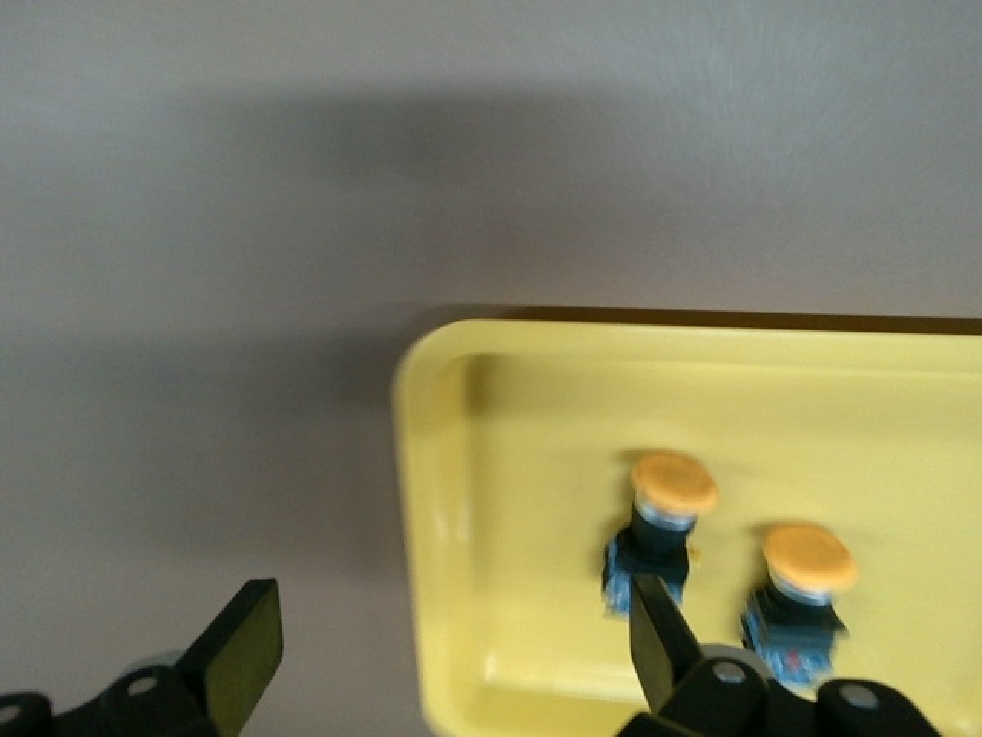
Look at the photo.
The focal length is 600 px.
Query: Is the yellow buttons at column 663, row 522 positioned to the left or right of the gripper in this frame?
Result: right
Query: Given the gripper's current pointing direction, how far ahead of the fingertips is the yellow buttons at column 663, row 522?
Result: 0.103m
